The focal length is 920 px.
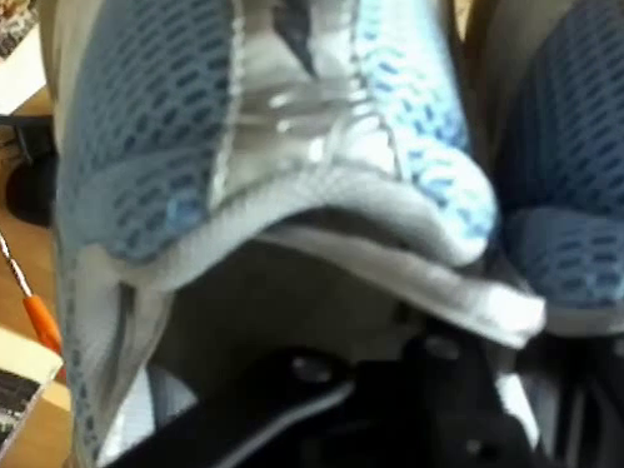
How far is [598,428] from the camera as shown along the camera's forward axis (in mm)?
122

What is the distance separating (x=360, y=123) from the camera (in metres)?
0.11

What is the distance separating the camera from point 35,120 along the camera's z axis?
61.0 centimetres

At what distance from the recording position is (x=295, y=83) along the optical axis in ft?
0.38

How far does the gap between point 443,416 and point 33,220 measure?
56.6 centimetres

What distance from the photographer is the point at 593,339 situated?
0.13 meters

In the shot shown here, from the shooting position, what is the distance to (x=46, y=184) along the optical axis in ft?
2.04

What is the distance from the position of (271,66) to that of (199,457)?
0.05 m

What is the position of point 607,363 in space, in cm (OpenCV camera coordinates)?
(4.0, 1.7, 12.5)

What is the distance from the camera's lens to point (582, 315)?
129mm

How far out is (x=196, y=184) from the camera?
11.1 centimetres

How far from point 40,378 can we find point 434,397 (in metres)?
0.41

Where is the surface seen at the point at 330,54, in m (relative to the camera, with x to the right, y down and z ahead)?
(0.002, -0.023, 0.119)

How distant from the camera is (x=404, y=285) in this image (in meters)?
0.12

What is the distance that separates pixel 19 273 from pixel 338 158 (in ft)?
1.90

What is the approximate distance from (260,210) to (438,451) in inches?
1.37

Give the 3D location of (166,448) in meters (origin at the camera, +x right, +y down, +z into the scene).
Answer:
(-0.016, 0.024, 0.105)
